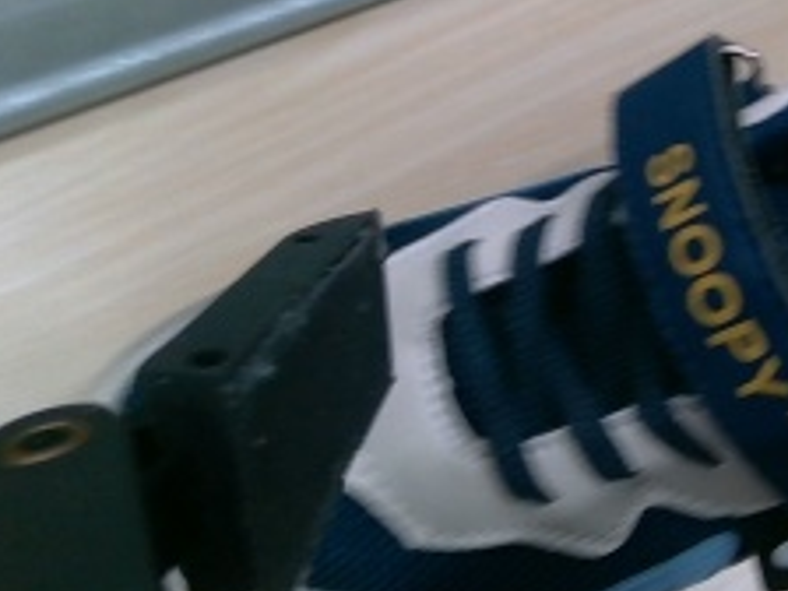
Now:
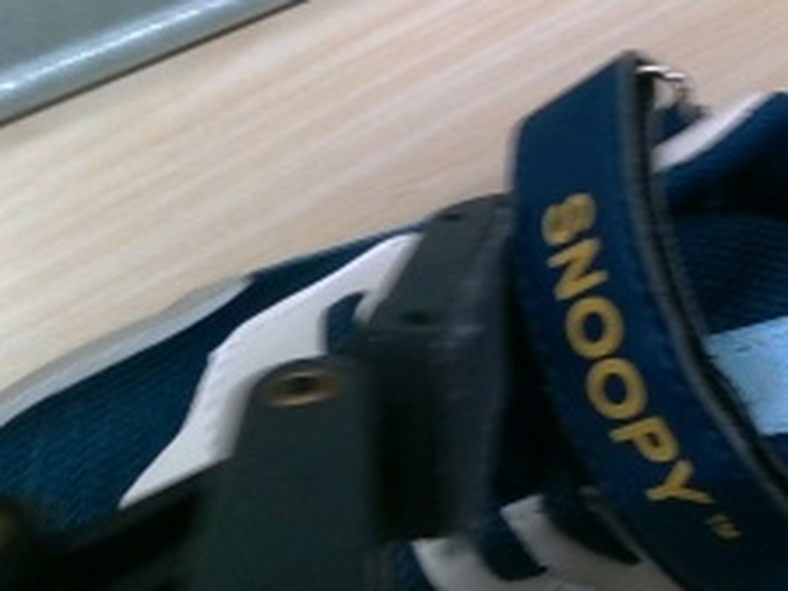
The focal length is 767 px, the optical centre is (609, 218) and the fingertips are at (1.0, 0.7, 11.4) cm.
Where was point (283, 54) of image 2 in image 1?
[375, 44]
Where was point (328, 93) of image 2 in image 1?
[416, 79]
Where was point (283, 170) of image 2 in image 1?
[376, 144]
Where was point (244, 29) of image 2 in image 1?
[339, 22]
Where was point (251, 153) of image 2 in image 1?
[347, 128]
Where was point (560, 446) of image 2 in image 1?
[652, 353]
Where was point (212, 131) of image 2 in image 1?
[313, 108]
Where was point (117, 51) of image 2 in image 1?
[205, 43]
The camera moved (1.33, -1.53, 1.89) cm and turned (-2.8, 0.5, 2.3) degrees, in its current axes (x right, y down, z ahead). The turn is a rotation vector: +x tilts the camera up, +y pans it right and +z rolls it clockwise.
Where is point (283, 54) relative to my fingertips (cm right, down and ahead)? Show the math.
Same point in image 1: (375, 44)
Lens distortion: small
Corrected for the turn = (375, 44) rotated by (2.8, -0.5, -2.3) degrees = (357, 13)
Parallax in x = 357 - 283 = 74 px
Pixels from centre = 357 - 609 = -252 px
Depth = (focal length · move right - pixels from centre · move ahead) / parallax = (767 · 1.33 - (-252) · 1.89) / 74 = (1020.11 - (-476.28)) / 74 = 1496.39 / 74 = 20.2 cm
Right of the camera = (x - centre x) · depth / focal length = (283 - 609) · 20.2 / 767 = -8.6 cm
Down from the camera = (y - centre y) · depth / focal length = (54 - 218) · 20.2 / 767 = -4.3 cm
Offset = (right, down, depth) - fingertips = (-8.6, -4.3, 20.2) - (1.0, 0.7, 11.4) = (-9.6, -5.0, 8.8) cm
Between the fingers? no
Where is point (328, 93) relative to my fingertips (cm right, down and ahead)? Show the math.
Same point in image 1: (416, 79)
Lens distortion: small
Corrected for the turn = (416, 79) rotated by (2.8, -0.5, -2.3) degrees = (401, 48)
Parallax in x = 401 - 328 = 73 px
Pixels from centre = 401 - 609 = -208 px
Depth = (focal length · move right - pixels from centre · move ahead) / parallax = (767 · 1.33 - (-208) · 1.89) / 73 = (1020.11 - (-393.12)) / 73 = 1413.23 / 73 = 19.4 cm
Right of the camera = (x - centre x) · depth / focal length = (328 - 609) · 19.4 / 767 = -7.1 cm
Down from the camera = (y - centre y) · depth / focal length = (93 - 218) · 19.4 / 767 = -3.2 cm
Offset = (right, down, depth) - fingertips = (-7.1, -3.2, 19.4) - (1.0, 0.7, 11.4) = (-8.1, -3.9, 8.0) cm
Between the fingers? no
